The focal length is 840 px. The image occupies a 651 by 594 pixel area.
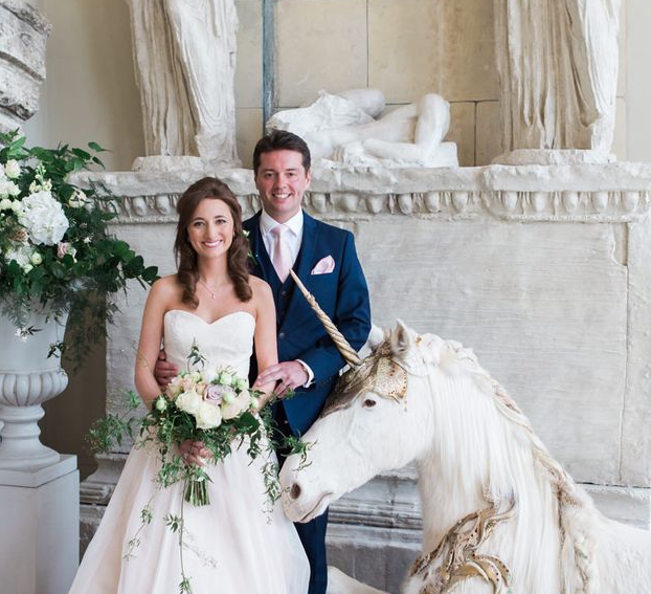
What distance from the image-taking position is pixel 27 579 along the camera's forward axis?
2609mm

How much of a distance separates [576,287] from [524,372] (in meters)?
0.35

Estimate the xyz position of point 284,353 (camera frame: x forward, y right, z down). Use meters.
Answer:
(2.34, -0.12, 0.16)

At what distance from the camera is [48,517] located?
267 centimetres

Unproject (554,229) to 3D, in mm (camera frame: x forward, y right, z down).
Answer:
(2995, 816, -239)

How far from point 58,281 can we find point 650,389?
6.67ft

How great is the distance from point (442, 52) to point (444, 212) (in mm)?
1027

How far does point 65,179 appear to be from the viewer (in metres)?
2.92

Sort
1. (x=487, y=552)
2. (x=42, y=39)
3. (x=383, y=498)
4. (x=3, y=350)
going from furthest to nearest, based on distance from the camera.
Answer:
(x=42, y=39) → (x=383, y=498) → (x=3, y=350) → (x=487, y=552)

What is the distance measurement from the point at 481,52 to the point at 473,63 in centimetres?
6

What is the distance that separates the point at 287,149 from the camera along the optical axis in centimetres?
226

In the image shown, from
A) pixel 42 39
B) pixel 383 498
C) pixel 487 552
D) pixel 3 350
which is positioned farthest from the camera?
pixel 42 39

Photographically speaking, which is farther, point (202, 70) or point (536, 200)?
point (202, 70)

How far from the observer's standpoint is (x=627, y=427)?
2980mm

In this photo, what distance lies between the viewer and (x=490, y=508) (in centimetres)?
177

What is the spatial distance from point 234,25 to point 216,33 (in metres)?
0.17

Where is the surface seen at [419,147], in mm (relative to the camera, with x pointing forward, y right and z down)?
(3262, 366, -585)

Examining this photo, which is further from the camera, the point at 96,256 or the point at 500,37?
the point at 500,37

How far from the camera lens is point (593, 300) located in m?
2.97

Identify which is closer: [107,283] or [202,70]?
[107,283]

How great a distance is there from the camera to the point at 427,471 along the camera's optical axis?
186 centimetres

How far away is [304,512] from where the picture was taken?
1864 millimetres

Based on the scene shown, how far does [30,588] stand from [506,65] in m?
2.54
